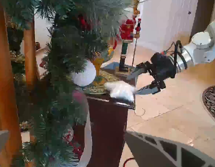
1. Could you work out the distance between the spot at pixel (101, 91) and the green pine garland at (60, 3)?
about 466 millimetres
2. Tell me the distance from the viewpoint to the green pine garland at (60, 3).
about 281 millimetres
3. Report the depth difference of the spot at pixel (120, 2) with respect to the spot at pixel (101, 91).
about -365 millimetres
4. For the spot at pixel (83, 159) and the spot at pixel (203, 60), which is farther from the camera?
the spot at pixel (203, 60)
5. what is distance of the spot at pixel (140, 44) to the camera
about 4454 millimetres
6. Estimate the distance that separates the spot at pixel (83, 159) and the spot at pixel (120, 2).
about 381 millimetres
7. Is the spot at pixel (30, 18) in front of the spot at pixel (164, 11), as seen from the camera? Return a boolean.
true
